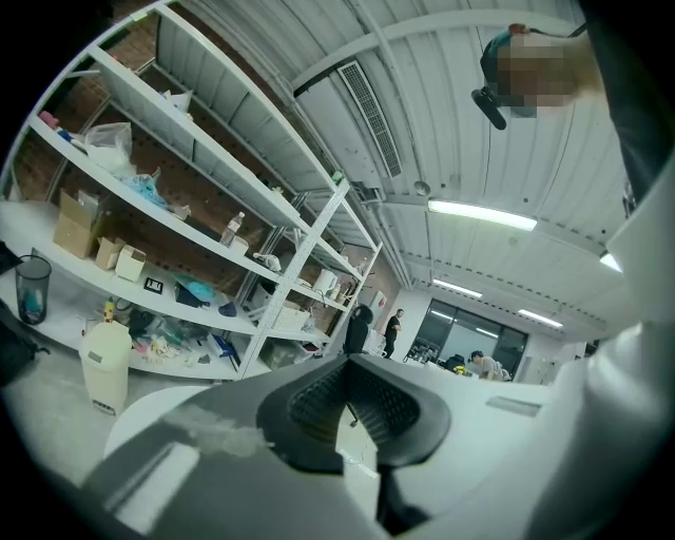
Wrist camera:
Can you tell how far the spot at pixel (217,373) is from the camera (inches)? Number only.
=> 33.3
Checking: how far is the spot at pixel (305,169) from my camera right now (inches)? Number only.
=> 44.7
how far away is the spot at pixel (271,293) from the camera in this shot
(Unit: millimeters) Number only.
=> 1454
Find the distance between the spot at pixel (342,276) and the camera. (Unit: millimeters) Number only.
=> 2690
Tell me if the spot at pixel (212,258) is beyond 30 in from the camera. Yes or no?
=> yes
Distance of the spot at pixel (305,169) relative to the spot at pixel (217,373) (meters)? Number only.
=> 1.688
